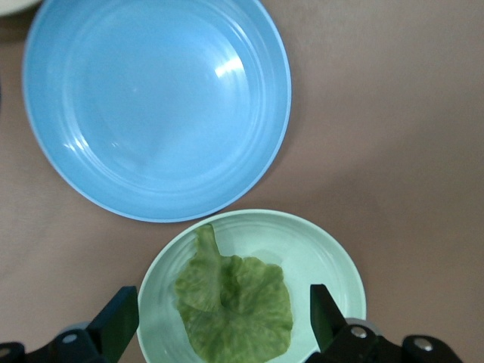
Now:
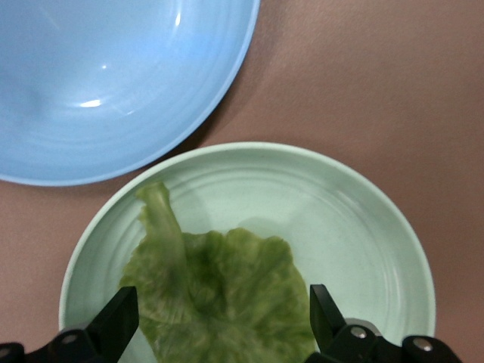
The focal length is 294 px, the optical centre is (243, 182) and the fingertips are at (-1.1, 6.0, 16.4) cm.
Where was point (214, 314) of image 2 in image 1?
[230, 308]
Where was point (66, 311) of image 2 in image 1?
[141, 297]
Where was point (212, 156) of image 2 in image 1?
[244, 214]
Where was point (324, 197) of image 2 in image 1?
[307, 242]
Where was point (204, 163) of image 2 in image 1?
[238, 216]
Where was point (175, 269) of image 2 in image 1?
[214, 277]
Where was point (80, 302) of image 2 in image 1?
[148, 292]
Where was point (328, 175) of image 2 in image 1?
[311, 231]
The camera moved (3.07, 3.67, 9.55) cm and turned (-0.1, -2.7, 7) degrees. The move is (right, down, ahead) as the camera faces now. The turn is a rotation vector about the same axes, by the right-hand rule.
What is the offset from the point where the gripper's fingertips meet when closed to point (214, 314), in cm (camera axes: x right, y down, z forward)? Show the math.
In image 1: (230, 308)
Lens distortion: small
Without the rotation = (230, 308) rotated by (0.1, 2.7, -7) degrees = (259, 307)
Shift in x = 259 - 214 = 45 px
Pixels from centre = 259 - 243 = 16 px
Depth = (focal length × move right - pixels from centre × move ahead) / shift = (294 × 3.07 - 16 × 9.55) / 45 = (902.58 - 152.8) / 45 = 749.78 / 45 = 16.7 cm
Right of the camera = (x - centre x) × depth / focal length = (214 - 243) × 16.7 / 294 = -1.6 cm
Down from the camera = (y - centre y) × depth / focal length = (314 - 182) × 16.7 / 294 = 7.5 cm
From the fingertips = (right, down, depth) - fingertips = (-1.6, 7.5, 16.7) - (-1.1, 6.0, 16.4) = (-0.5, 1.5, 0.3) cm
If I closed now, would that point be between the fingertips? maybe
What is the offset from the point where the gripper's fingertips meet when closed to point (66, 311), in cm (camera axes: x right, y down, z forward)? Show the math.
In image 1: (141, 297)
Lens distortion: small
Without the rotation = (141, 297) rotated by (0.1, 2.7, -7) degrees = (171, 305)
Shift in x = 171 - 66 = 105 px
Pixels from centre = 171 - 243 = -72 px
Depth = (focal length × move right - pixels from centre × move ahead) / shift = (294 × 3.07 - (-72) × 9.55) / 105 = (902.58 - (-687.6)) / 105 = 1590.18 / 105 = 15.1 cm
Right of the camera ≈ -9.3 cm
Down from the camera ≈ 6.7 cm
From the fingertips = (right, down, depth) - fingertips = (-9.3, 6.7, 15.1) - (-1.1, 6.0, 16.4) = (-8.2, 0.7, -1.3) cm
If I closed now, would that point be between the fingertips? no
